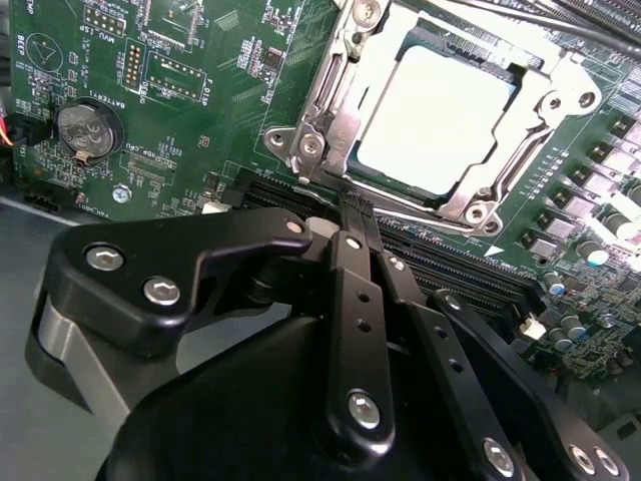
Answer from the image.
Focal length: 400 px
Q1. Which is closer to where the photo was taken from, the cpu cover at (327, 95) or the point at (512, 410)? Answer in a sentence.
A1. Of the cpu cover at (327, 95) and the point at (512, 410), the shallower in depth is the point at (512, 410).

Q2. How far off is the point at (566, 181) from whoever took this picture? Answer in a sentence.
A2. The distance from the camera to the point at (566, 181) is 15.2 cm.

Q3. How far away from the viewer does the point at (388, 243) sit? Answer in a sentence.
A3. The z-distance from the camera to the point at (388, 243) is 16.7 cm.

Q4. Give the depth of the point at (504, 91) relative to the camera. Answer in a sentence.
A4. The camera sees the point at (504, 91) at a depth of 12.9 cm.

